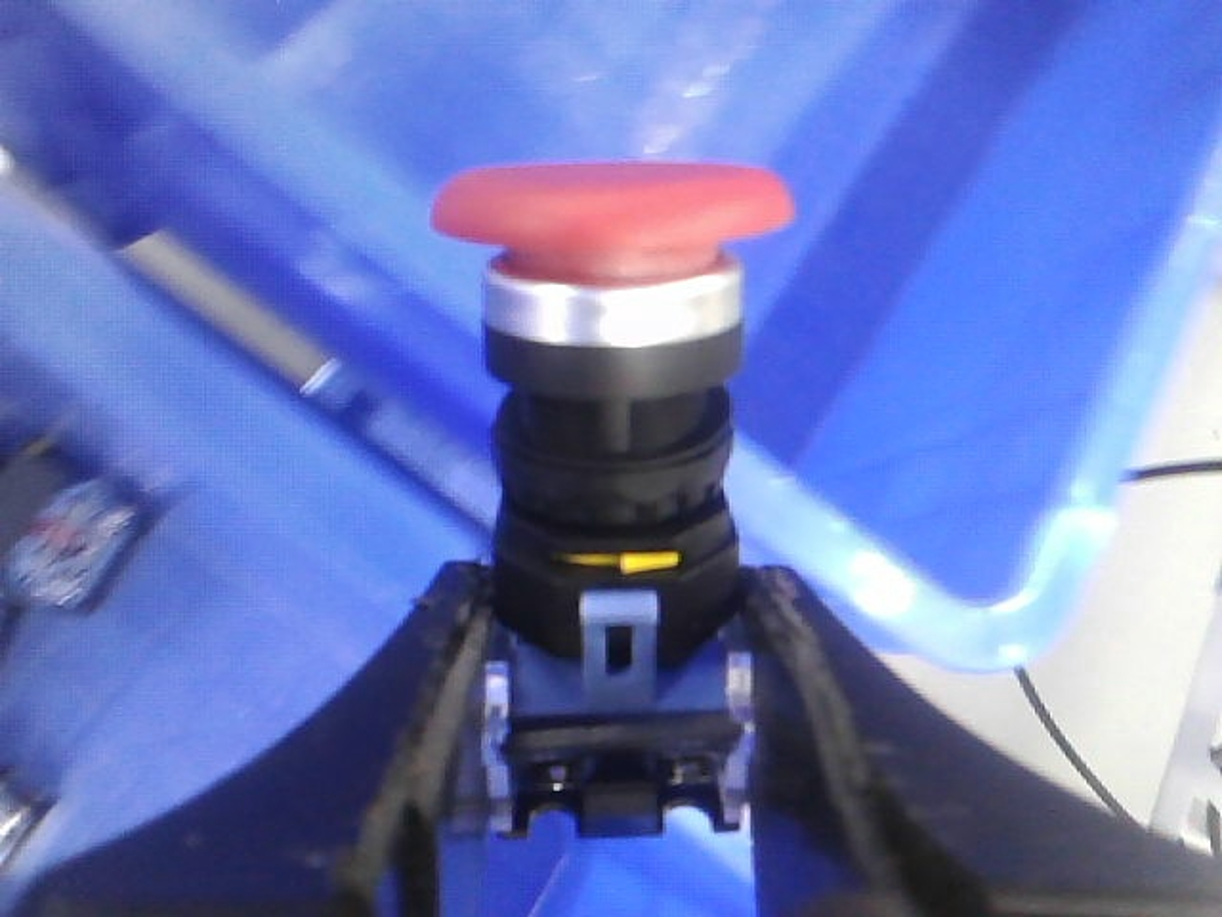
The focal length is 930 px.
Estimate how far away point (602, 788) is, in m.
0.109
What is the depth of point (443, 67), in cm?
38.3
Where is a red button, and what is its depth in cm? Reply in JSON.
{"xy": [575, 220], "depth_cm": 9.2}
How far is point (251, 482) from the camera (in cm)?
17.1
